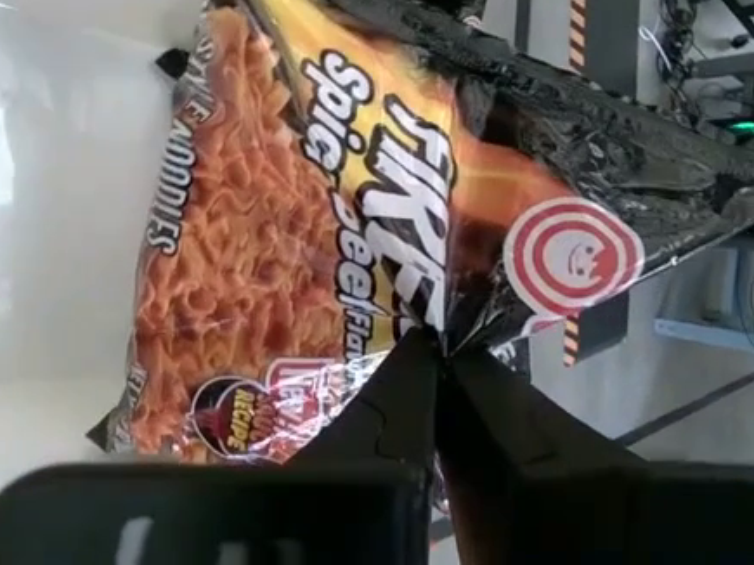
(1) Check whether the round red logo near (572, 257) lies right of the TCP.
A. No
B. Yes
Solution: B. Yes
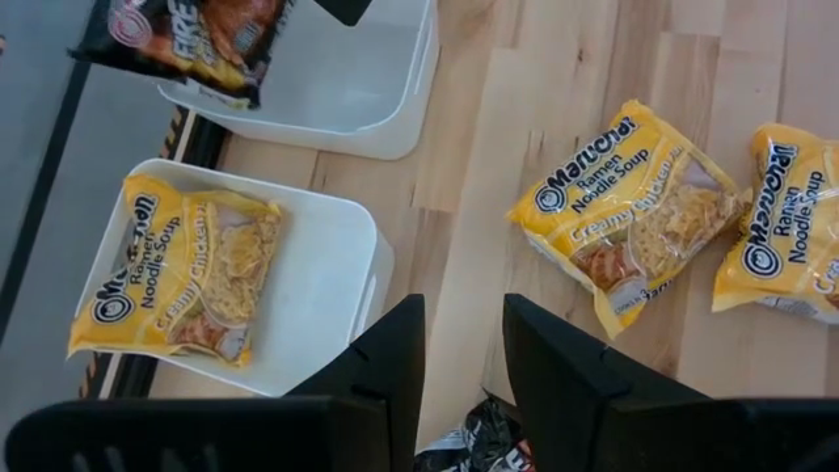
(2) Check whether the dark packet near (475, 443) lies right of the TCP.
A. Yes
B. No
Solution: A. Yes
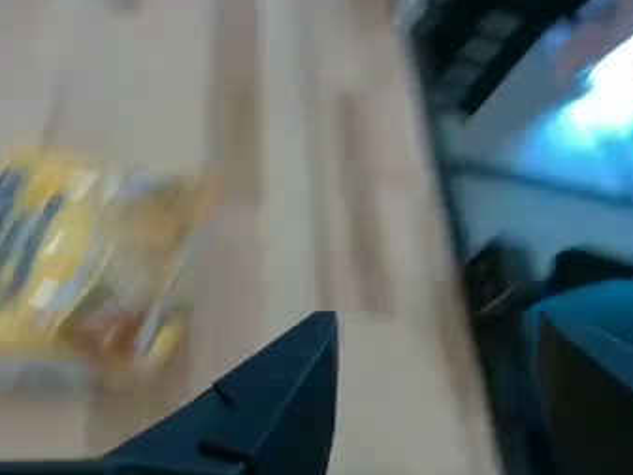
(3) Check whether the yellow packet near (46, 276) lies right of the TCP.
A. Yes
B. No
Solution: B. No
